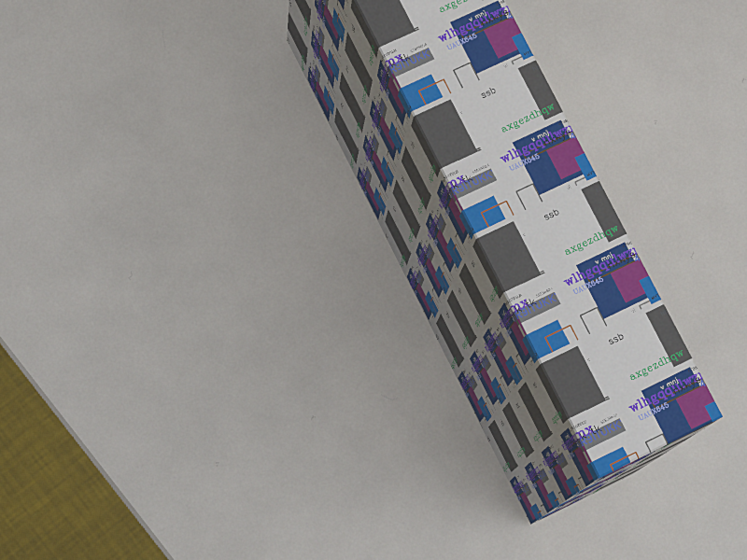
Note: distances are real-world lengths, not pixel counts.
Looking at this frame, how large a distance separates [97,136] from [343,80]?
0.157 meters

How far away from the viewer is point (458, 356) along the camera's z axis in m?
1.028

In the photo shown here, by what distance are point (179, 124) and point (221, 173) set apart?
0.034 m

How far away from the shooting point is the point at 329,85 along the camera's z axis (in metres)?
1.034

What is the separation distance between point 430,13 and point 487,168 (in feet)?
0.235

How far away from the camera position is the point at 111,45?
109.0 centimetres

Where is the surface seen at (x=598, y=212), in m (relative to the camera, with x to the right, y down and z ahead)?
(0.094, -0.028, 0.868)

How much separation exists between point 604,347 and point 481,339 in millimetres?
106

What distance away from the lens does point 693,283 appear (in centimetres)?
108.2

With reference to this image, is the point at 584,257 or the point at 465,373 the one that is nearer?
the point at 584,257

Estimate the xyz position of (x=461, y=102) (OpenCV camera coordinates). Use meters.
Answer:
(0.037, -0.075, 0.875)

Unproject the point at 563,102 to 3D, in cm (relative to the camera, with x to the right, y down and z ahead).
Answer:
(10.0, -9.4, 109.8)

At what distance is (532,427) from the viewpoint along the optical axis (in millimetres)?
931

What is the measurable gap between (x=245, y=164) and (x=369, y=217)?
0.231 feet

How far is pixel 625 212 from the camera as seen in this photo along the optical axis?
1.088 metres

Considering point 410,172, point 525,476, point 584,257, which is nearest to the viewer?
point 584,257

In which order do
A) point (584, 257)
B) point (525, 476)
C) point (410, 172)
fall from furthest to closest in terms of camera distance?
point (525, 476), point (410, 172), point (584, 257)

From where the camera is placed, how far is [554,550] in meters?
1.049

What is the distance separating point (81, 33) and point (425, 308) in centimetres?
23.2

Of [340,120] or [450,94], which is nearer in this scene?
[450,94]

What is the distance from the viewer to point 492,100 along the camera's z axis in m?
0.876

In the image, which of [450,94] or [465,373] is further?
[465,373]

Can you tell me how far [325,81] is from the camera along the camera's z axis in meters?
1.040
